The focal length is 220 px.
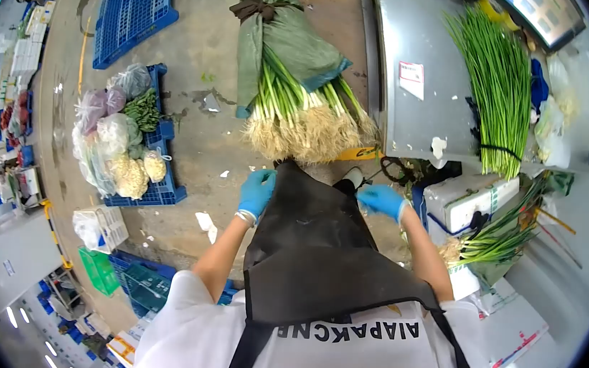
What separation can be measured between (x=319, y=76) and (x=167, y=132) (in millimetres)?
1271

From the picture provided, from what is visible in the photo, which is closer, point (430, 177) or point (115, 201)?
point (430, 177)

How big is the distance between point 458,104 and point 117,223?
8.835ft

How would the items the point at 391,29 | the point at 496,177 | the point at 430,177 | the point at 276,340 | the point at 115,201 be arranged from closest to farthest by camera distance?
the point at 276,340 → the point at 391,29 → the point at 496,177 → the point at 430,177 → the point at 115,201

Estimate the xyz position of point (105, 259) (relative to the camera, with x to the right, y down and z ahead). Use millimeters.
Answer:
(-2082, 868, 1668)

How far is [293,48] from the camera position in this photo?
526 millimetres

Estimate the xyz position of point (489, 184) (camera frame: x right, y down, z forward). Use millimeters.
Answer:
(854, 16, 685)

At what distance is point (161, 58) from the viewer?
4.173 ft

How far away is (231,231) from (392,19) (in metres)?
0.67

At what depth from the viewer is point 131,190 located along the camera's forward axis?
4.190 feet

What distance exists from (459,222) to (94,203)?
3.29 meters

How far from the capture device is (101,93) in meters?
1.00

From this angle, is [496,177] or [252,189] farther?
[496,177]

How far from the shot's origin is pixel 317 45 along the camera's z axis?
53.2 cm

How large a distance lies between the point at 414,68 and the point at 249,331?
64.3cm

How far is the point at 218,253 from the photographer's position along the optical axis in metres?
0.41

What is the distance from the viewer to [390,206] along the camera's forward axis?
0.47m

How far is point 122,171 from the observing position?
121.4 cm

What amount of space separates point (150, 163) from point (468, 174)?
1.89m

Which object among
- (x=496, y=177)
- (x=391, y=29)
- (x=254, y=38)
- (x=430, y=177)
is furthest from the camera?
(x=430, y=177)

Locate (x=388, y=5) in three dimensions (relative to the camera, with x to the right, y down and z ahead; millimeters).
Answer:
(260, -481, 412)

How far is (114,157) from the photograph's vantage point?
1093mm

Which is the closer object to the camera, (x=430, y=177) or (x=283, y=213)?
(x=283, y=213)
